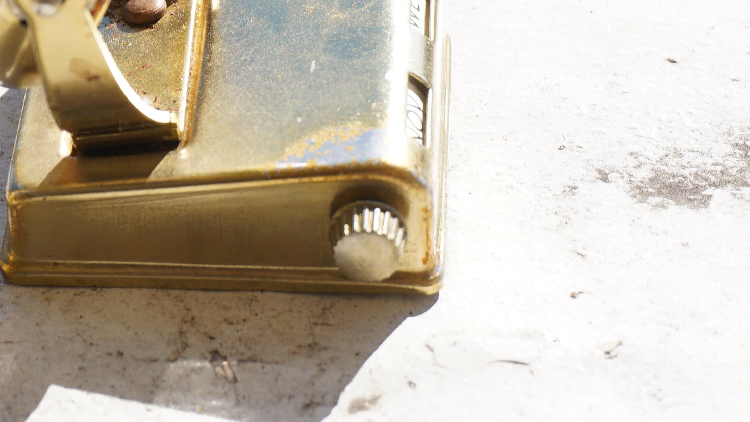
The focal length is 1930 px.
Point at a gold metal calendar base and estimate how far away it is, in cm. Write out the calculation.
Pixel: (253, 132)
Edge pixels: (5, 271), (438, 30)
Size in pixels = sqrt((438 - 5)^2 + (271 - 30)^2) = 496 px
Physical size: about 6.1 cm
Distance from the camera = focal length * physical size / size in pixels = 1930 * 6.1 / 496 = 23.7 cm
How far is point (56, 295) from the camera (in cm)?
24.1
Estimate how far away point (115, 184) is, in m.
0.232
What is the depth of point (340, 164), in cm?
22.6
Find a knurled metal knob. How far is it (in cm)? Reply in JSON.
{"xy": [368, 241], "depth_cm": 22.3}
